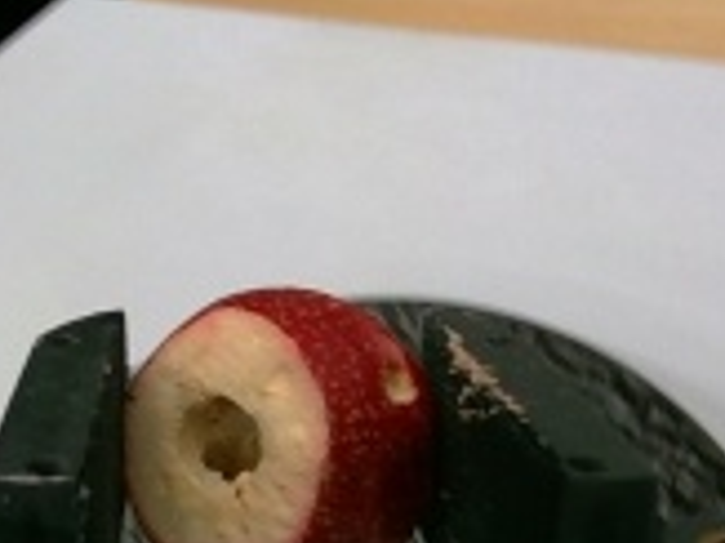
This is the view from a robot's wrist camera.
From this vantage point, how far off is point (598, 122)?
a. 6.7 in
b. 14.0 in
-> b. 14.0 in
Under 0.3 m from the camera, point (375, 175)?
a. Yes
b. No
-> b. No
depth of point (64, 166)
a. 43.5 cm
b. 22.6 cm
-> a. 43.5 cm
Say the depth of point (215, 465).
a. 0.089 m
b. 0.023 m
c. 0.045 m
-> a. 0.089 m
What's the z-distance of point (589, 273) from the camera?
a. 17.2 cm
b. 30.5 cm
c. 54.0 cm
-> b. 30.5 cm
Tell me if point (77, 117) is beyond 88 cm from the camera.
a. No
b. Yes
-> a. No
